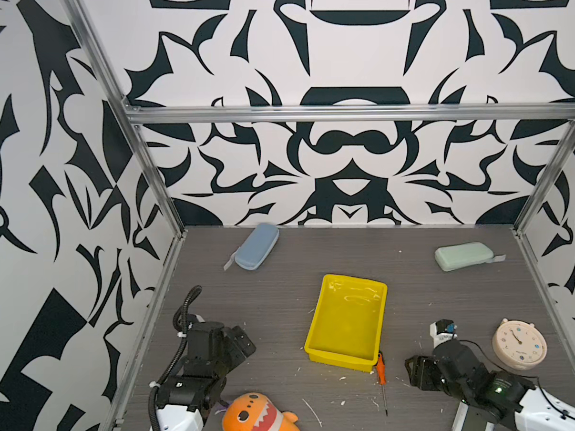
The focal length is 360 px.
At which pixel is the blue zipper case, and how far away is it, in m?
(252, 251), 1.139 m
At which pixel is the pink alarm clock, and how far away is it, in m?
(520, 344), 0.930 m
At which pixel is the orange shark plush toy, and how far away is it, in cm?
(251, 424), 74.6 cm
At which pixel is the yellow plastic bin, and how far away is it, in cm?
(345, 332), 97.9 cm
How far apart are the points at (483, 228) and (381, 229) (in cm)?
35.8
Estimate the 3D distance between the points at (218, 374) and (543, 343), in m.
0.794
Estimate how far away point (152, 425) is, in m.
0.515
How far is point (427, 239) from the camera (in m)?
1.238
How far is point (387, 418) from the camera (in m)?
0.841
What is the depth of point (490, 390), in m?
0.596
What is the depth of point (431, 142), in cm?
104.4
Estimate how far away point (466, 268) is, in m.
1.123
